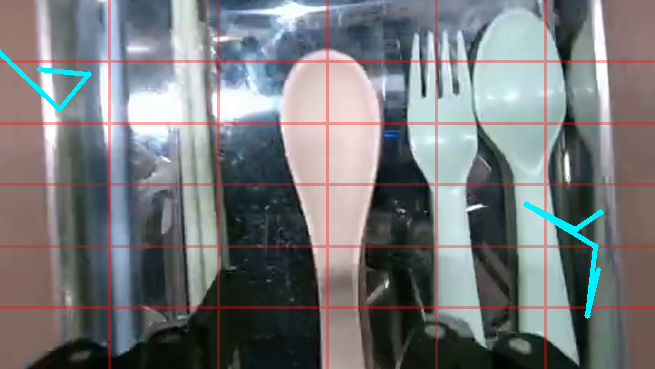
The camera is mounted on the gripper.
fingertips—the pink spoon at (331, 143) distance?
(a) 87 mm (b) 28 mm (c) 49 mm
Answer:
c
